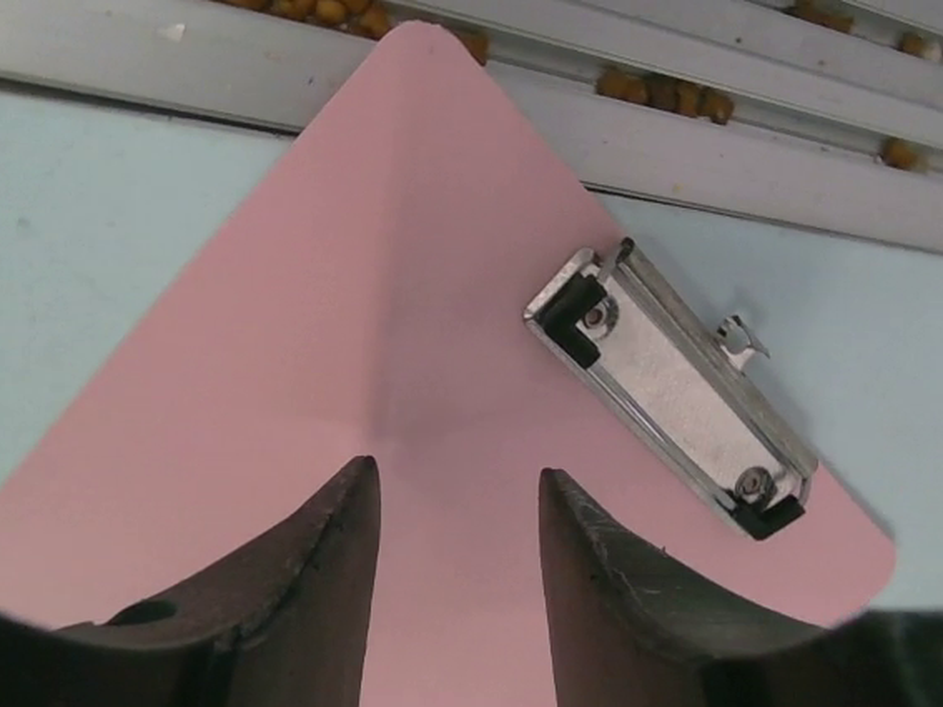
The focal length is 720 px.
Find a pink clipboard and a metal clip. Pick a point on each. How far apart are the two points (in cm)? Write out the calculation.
Pink clipboard: pixel (331, 345), depth ~ 15.0 cm
Metal clip: pixel (606, 315), depth ~ 16.3 cm
Gap in the image plane ~ 6.1 cm
Depth gap = 16.3 - 15.0 = 1.3 cm
Distance = sqrt(gap in the image plane**2 + depth gap**2) = sqrt(6.1**2 + 1.3**2) = 6.2 cm
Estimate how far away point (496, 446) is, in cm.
17.0
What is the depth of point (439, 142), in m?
0.144
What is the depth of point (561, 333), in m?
0.159
